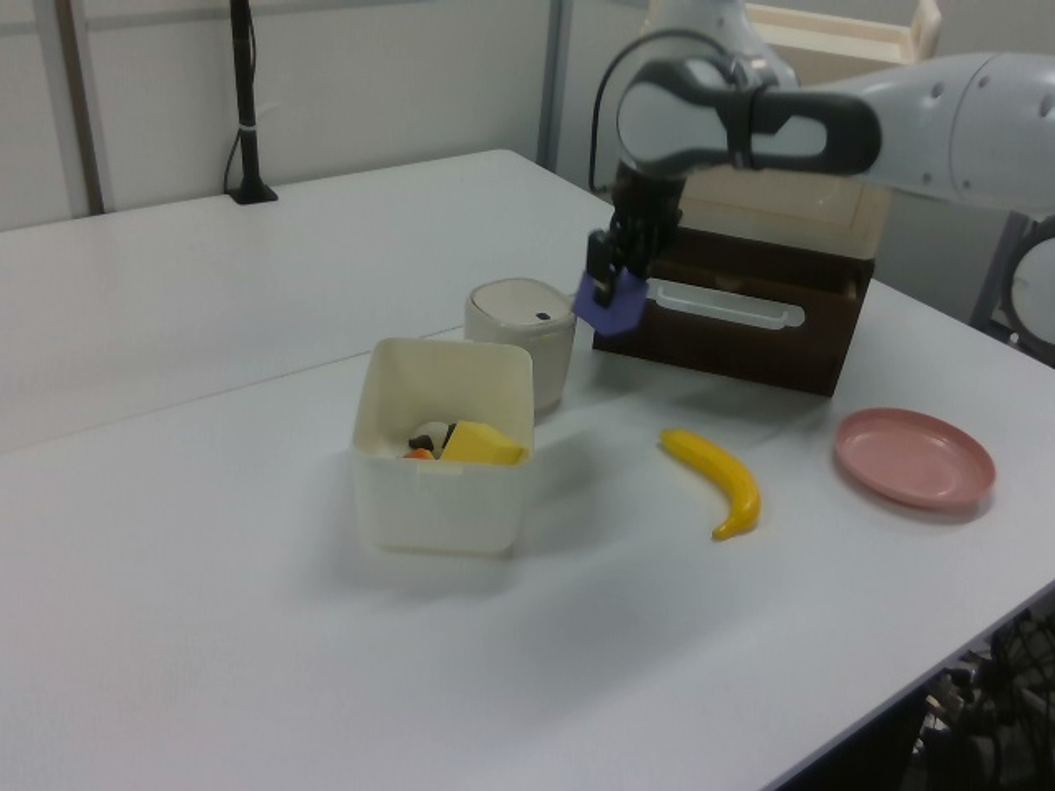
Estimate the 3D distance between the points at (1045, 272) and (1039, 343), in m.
0.05
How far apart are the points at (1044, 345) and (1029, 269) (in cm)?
5.0
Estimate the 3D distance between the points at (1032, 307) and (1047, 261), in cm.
3.0
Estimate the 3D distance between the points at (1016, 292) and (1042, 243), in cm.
3.5
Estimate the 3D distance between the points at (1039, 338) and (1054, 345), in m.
0.01
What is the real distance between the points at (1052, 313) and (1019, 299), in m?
0.03
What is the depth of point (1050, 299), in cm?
61.9
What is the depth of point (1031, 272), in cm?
63.1
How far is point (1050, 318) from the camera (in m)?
0.62
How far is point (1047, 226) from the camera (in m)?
0.63
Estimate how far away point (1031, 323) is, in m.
0.64
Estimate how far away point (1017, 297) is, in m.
0.64
